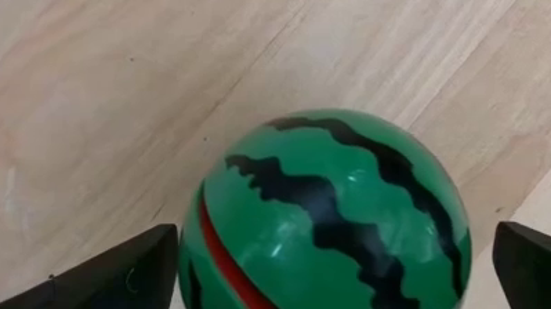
Work out how far the green striped toy watermelon at (325, 250) is from the camera's viewpoint. Report lengths in mm. No need to be exact. Leave out the unit.
Answer: 78
